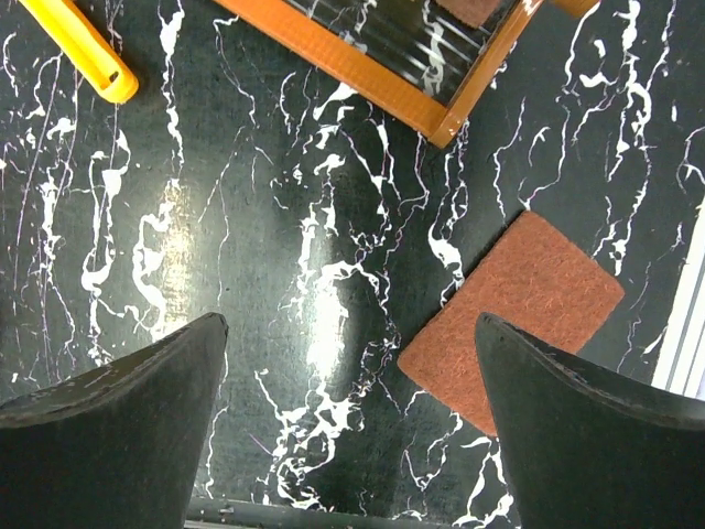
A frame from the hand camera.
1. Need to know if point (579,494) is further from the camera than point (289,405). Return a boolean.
false
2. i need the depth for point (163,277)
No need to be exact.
0.32 metres
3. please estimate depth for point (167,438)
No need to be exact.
0.10 metres
